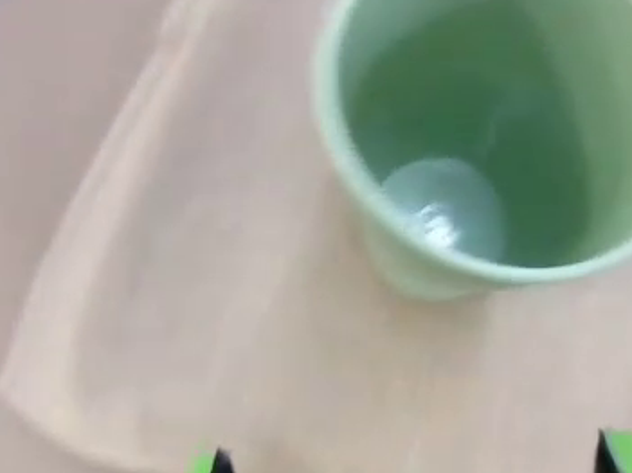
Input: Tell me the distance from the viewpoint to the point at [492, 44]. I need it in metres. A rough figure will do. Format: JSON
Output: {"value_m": 0.19}
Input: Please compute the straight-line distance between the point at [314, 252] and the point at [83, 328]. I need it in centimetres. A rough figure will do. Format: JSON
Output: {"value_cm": 11}
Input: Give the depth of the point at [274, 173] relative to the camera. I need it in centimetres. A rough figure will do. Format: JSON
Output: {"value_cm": 30}
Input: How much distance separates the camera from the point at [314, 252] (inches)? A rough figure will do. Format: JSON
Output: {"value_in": 11}
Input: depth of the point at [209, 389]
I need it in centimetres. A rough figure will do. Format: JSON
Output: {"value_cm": 28}
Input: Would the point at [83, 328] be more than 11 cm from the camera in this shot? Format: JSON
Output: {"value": true}
